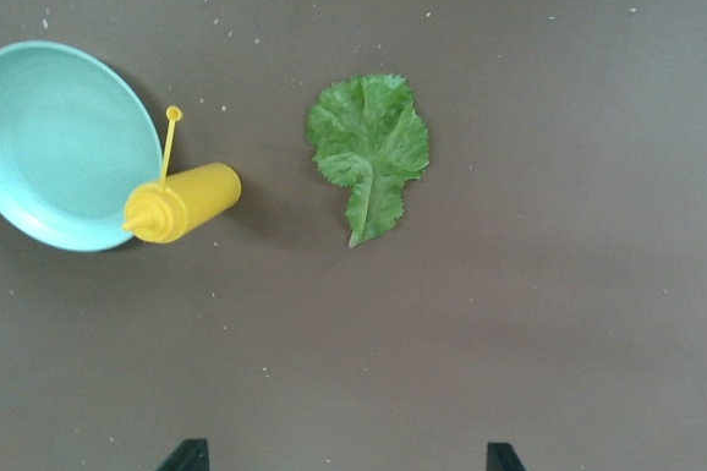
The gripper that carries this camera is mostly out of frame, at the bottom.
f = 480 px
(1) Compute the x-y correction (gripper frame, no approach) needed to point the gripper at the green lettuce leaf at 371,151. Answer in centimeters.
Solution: 0.2 centimeters to the right; 15.2 centimeters up.
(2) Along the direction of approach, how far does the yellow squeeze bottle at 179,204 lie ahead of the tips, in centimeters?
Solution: 21.1 centimeters.
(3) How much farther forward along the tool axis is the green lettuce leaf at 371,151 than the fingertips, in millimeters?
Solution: 325 millimeters.
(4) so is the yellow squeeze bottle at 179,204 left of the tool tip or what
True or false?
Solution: True.
